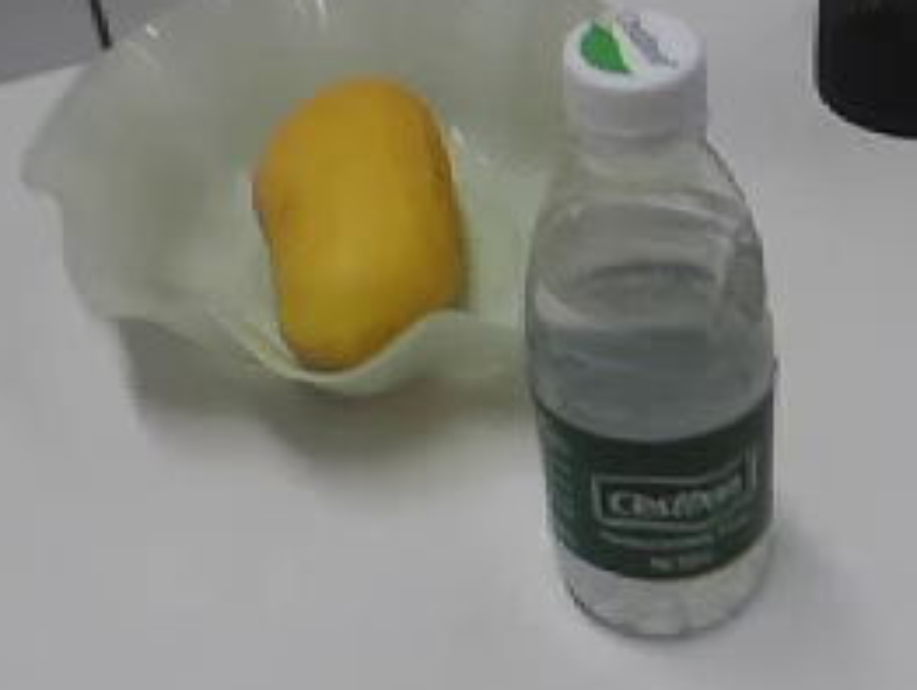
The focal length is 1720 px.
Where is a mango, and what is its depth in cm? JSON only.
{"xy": [351, 176], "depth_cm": 52.8}
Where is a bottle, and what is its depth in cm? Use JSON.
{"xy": [645, 281], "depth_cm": 38.7}
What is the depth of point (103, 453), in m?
0.52
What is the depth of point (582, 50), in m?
0.36
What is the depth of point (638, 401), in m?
0.40
